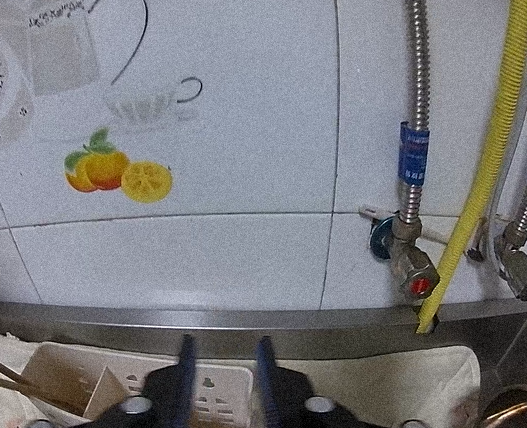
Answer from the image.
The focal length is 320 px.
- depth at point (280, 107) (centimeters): 23.2
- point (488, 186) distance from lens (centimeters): 22.4
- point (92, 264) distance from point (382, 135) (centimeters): 29.6
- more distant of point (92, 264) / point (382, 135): point (92, 264)
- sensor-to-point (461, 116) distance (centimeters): 22.8
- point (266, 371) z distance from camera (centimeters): 9.3
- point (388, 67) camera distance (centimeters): 21.5
